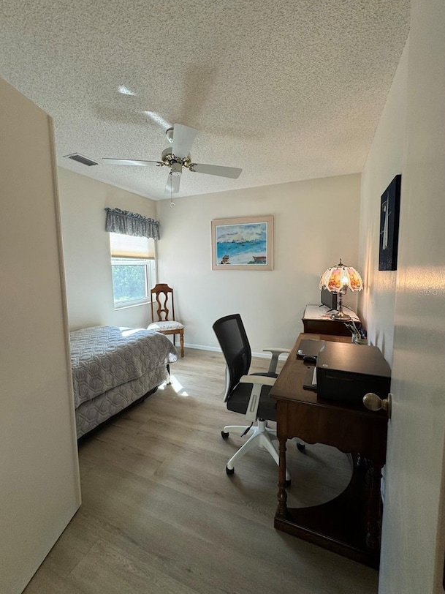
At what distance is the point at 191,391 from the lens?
288cm

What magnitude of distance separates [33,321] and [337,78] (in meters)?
2.16

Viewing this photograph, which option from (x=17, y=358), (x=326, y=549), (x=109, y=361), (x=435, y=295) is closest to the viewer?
(x=435, y=295)

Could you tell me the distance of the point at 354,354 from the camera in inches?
53.8

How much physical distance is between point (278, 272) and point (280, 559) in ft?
9.74

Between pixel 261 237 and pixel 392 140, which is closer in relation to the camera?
pixel 392 140

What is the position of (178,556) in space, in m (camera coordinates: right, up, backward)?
(-0.21, -1.26, -1.26)

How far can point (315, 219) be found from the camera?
3.38m

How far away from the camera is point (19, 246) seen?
3.51 ft

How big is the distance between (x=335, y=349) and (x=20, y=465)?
162 centimetres

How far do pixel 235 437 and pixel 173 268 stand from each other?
2.96 meters

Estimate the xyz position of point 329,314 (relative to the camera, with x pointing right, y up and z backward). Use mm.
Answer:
(1126, -176, -2663)

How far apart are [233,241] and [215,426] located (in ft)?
8.42

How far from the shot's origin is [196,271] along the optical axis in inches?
165

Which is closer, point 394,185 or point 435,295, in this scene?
point 435,295

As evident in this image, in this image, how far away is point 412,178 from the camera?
63 centimetres

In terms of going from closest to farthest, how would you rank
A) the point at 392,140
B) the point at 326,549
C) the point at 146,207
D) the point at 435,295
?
the point at 435,295, the point at 326,549, the point at 392,140, the point at 146,207

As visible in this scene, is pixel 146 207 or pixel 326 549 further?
pixel 146 207

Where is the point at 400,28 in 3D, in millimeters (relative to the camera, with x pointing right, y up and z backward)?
(860, 1299, -1190)

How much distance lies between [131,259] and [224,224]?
158 cm

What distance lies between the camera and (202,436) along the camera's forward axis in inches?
83.4

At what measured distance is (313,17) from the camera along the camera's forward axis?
1127 mm

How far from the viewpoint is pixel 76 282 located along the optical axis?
3086 mm
